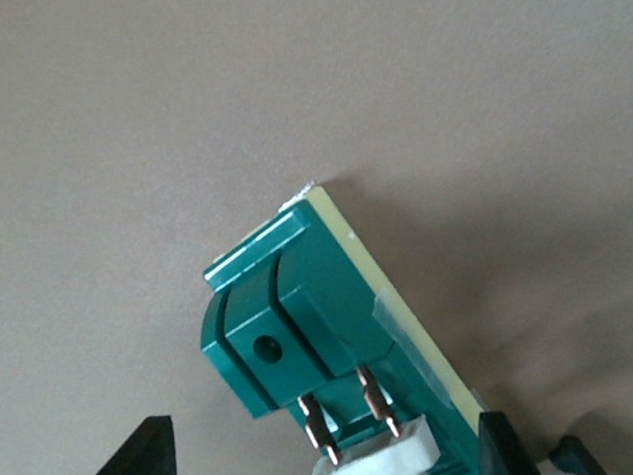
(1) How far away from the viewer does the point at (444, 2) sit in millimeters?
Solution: Depth: 145 millimetres.
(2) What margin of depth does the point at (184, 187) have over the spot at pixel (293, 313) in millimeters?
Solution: Roughly 56 millimetres farther from the camera.
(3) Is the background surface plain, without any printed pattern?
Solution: Yes, the background is a plain greyish-beige surface.
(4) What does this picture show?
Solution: It shows a green plastic piece with copper-coloured metal pins and a pale yellow edge, against a plain greyish-beige surface, with black gripper parts at the bottom of the view.
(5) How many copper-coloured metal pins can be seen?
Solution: Two pins.
